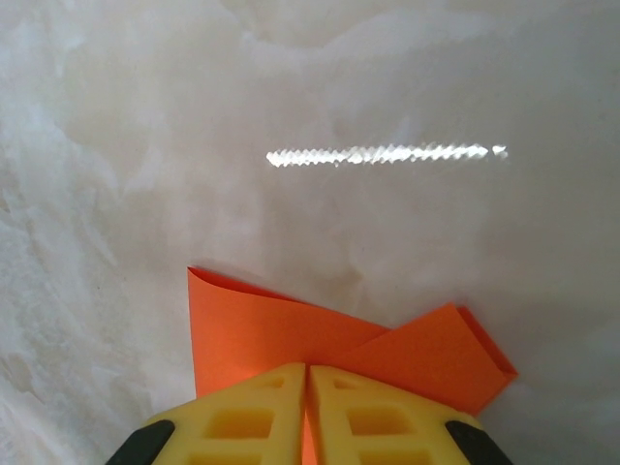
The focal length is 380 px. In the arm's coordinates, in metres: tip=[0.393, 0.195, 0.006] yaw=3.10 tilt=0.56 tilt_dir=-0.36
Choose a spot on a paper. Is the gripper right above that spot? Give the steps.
Paper: pixel (253, 330)
Spot straight below the gripper: (313, 380)
Gap right in the picture ~ -0.013 m
Gap up in the picture ~ 0.013 m
Picture right, in the arm's axes = (cos(yaw), sin(yaw)) = (cos(3.10), sin(3.10)) = (-0.999, 0.042)
Picture up, in the arm's axes = (-sin(yaw), cos(yaw)) = (-0.042, -0.999)
Move = gap right * picture right + gap up * picture up = -0.013 * (-0.999, 0.042) + 0.013 * (-0.042, -0.999) = (0.012, -0.014) m
Target = tip + move = (0.393, 0.195) + (0.012, -0.014) = (0.405, 0.181) m
Distance to move = sqrt(0.012**2 + (-0.014)**2) = 0.018 m
Lined up (within 0.02 m)? 0.018 < 0.02, so yes
